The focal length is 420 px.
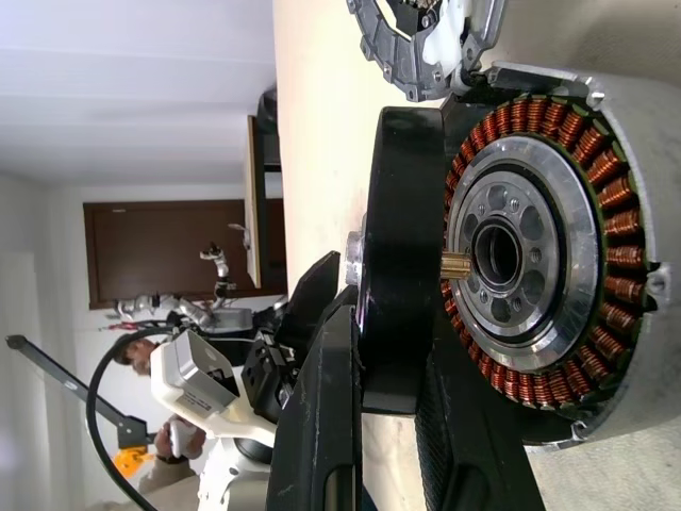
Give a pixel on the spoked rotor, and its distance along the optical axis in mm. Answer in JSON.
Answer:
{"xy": [404, 257], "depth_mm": 75}

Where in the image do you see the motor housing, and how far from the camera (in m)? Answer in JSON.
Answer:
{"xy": [553, 245], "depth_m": 0.098}

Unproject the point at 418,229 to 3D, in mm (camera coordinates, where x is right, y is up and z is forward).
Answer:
(14, 4, 76)

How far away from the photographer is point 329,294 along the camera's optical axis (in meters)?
0.277

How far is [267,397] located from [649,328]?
0.198 meters

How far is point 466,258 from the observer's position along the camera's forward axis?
0.130 meters

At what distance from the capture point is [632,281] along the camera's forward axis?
0.265ft

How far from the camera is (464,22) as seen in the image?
0.362 feet

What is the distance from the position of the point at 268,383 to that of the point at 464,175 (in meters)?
0.161

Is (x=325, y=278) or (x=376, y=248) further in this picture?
(x=325, y=278)

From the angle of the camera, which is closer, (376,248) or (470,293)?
(376,248)

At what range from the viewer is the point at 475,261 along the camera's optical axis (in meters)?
0.129

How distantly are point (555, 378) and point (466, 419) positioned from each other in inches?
1.90

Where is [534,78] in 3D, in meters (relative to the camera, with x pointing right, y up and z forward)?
(0.045, 0.040, 0.098)

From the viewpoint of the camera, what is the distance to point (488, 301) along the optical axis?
124 mm

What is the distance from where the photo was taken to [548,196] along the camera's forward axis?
0.099m

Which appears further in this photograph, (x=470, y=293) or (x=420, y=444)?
(x=470, y=293)

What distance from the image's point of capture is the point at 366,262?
0.247 feet

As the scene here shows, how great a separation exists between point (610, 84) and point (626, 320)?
46 mm
